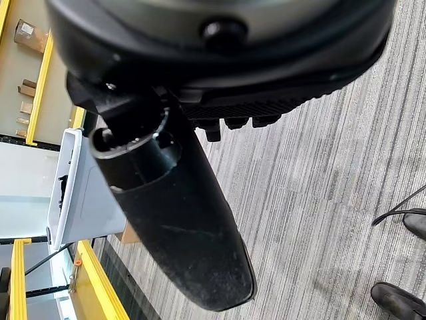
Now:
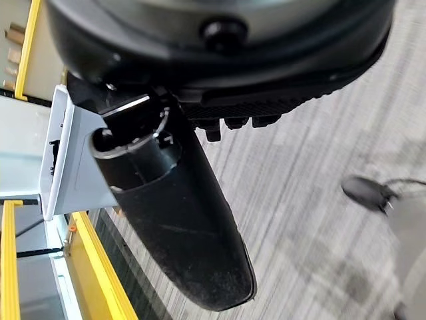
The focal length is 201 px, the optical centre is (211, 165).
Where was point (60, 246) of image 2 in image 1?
[65, 284]
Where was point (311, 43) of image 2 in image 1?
on the gripper
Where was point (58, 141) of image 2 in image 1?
[66, 176]
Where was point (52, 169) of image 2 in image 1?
[60, 202]
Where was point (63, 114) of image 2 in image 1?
[71, 153]
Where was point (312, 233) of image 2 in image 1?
[295, 234]
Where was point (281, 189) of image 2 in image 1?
[265, 198]
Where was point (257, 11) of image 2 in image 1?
on the gripper
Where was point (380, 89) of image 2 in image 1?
[330, 103]
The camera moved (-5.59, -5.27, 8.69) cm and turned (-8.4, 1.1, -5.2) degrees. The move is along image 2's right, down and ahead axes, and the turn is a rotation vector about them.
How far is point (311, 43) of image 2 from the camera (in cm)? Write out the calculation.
Match in image 1: it moves with the camera, so can't triangulate
Depth by eye ≈ 5.0 cm
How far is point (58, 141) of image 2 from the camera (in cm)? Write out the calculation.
Match in image 1: (66, 176)
Lens distortion: small
Without the rotation = (66, 176) rotated by (8.4, -1.1, 5.2) degrees = (60, 133)
Disparity in y = 133 − 141 = -8 px, too small to triangulate
Depth by eye ≈ 102.8 cm
